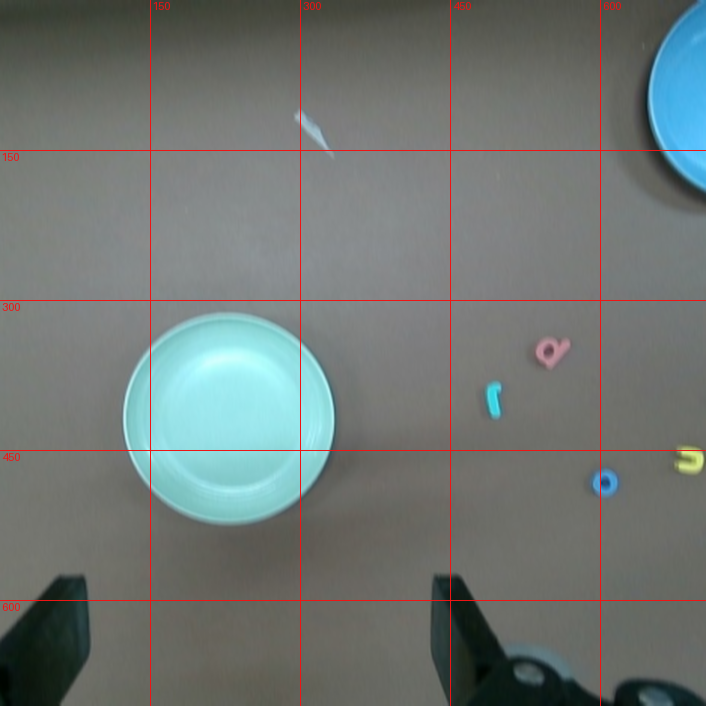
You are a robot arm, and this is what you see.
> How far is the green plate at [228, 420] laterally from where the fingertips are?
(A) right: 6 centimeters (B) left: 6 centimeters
B
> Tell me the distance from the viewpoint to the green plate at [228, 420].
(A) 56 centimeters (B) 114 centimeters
A
